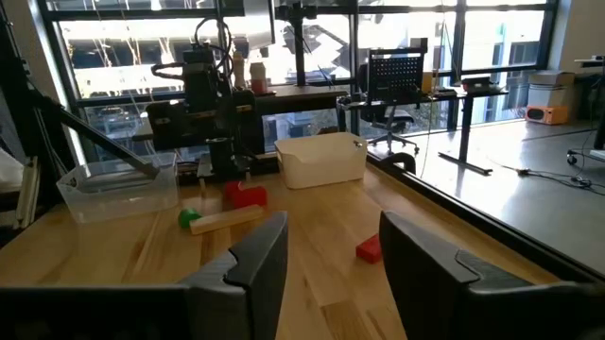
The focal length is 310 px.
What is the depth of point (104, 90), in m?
2.977
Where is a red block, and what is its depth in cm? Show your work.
Pixel: (369, 251)
Opposite edges: (366, 240), (371, 263)
Size in the image = √((371 - 366)² + (263 - 240)²) = 24 px
Real size ≈ 3.2 cm
Depth = focal length · real size / size in the image = 310 · 3.2 / 24 = 41.3 cm
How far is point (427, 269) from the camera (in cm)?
7.2
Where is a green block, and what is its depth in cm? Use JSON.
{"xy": [187, 215], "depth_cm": 53.1}
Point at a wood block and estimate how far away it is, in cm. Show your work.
Pixel: (217, 221)
Opposite edges: (190, 228), (262, 210)
Size in the image = √((262 - 190)² + (228 - 210)²) = 74 px
Real size ≈ 12.3 cm
Depth = focal length · real size / size in the image = 310 · 12.3 / 74 = 51.5 cm
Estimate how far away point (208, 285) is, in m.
0.058
